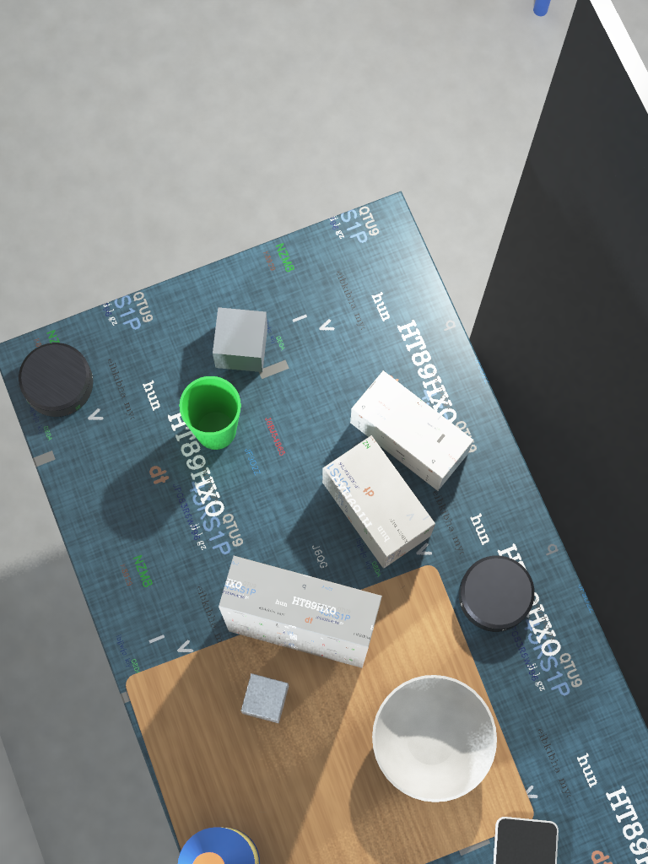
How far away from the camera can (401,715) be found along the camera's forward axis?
171.2cm

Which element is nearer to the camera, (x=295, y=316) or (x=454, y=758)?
(x=454, y=758)

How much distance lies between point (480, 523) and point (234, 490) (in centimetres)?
29.4

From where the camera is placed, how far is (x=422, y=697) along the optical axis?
5.620ft

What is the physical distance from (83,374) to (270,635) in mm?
389

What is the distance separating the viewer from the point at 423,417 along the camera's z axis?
1.747 m

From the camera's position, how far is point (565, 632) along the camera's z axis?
5.742 feet

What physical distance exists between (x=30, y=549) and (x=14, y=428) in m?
0.225

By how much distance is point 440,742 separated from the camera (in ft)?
5.616

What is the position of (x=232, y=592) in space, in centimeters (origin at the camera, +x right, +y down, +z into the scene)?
(-9.5, 16.6, 155.7)

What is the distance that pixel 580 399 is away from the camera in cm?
217.6

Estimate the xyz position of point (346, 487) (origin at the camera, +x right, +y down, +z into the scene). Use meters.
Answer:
(0.025, 0.063, 1.715)

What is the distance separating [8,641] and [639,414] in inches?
48.34

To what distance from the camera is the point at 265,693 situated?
1686mm

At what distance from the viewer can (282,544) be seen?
1.774 m

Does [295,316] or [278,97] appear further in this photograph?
[278,97]

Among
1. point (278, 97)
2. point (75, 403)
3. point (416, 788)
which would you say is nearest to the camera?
point (416, 788)
